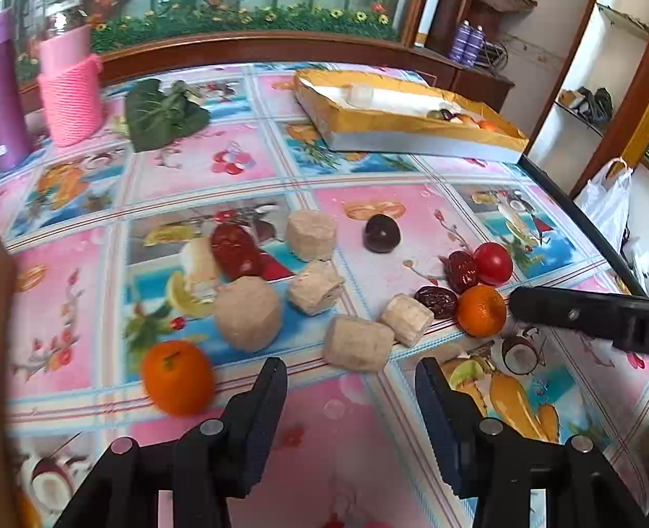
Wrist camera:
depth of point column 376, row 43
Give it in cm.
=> 109.6 cm
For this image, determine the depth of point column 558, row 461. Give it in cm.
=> 5.4 cm
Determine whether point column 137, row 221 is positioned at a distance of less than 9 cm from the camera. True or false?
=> false
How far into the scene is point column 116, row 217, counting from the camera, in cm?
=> 21.1 cm
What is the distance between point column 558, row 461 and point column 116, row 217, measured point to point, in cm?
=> 28.8 cm
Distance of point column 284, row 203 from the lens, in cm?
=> 24.1 cm
